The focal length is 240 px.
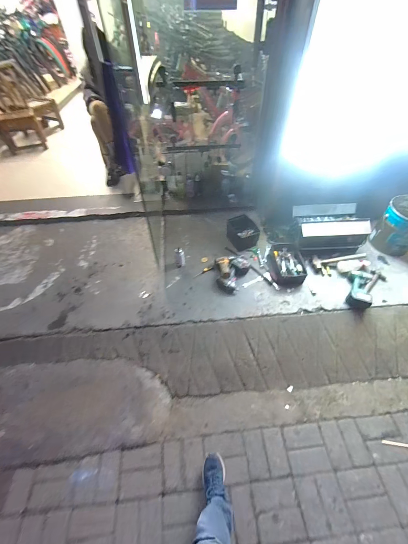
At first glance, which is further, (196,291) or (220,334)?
(196,291)

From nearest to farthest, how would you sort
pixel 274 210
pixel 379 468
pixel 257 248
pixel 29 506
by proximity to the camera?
1. pixel 29 506
2. pixel 379 468
3. pixel 257 248
4. pixel 274 210

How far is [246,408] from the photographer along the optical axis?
1.289 metres

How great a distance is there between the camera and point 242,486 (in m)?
1.088

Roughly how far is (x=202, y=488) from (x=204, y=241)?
144.5cm

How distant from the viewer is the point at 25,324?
141.7 cm

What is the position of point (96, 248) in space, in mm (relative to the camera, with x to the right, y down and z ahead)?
(-822, -181, 1815)

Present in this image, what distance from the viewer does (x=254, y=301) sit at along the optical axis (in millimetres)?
1489

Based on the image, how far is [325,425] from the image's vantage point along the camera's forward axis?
1236mm

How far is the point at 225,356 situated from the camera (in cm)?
137.7

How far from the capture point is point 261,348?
1.383 metres

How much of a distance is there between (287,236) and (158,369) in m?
1.301

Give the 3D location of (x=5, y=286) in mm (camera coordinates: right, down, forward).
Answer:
(-1337, 96, 1593)

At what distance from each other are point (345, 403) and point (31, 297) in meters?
1.970

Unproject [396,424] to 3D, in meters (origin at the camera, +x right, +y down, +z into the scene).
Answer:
(1.017, 0.810, 1.253)

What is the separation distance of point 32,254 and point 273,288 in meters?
1.776

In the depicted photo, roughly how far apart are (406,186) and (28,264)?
288.3cm

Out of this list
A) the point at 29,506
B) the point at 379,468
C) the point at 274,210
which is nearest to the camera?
the point at 29,506

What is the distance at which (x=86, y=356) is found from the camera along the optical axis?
51.99 inches

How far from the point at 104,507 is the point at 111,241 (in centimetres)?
153.4

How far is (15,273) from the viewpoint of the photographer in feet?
5.404

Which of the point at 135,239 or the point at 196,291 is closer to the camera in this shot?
the point at 196,291

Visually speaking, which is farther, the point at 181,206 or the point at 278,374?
the point at 181,206
